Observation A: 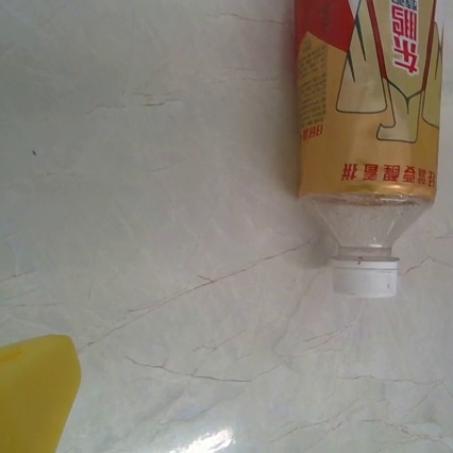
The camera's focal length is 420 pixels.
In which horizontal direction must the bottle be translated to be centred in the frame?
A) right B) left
B
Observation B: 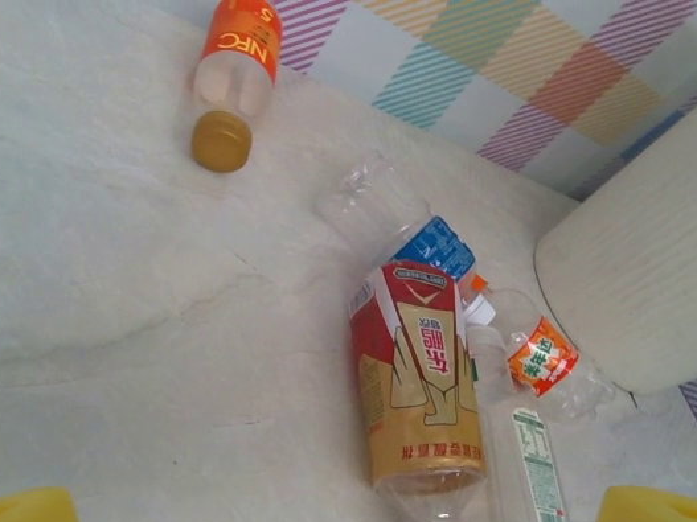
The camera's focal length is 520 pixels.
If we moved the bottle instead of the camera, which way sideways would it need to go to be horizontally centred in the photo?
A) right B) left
A
